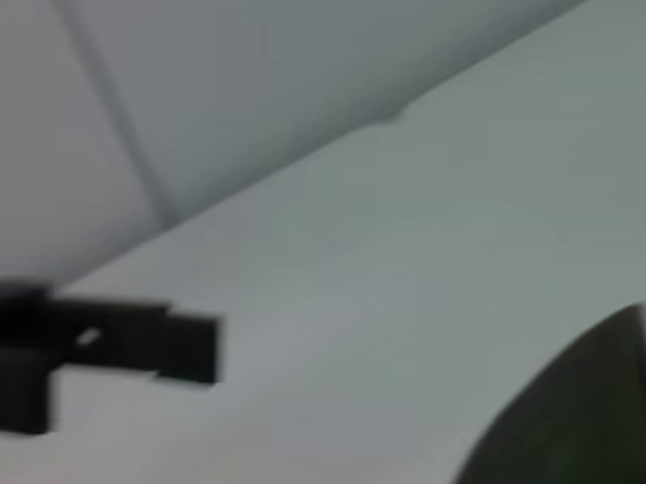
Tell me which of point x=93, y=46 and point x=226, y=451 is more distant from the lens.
Point x=93, y=46
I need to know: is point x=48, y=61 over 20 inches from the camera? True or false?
True
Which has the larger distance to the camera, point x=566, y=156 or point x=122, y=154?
Point x=122, y=154
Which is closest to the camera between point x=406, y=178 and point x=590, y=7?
Point x=406, y=178
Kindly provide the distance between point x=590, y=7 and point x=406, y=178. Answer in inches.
9.4 inches
